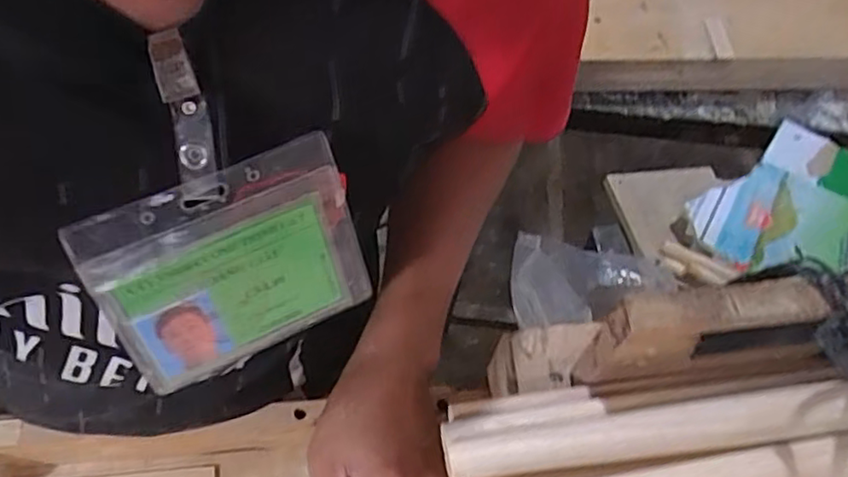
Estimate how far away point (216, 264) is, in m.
0.258
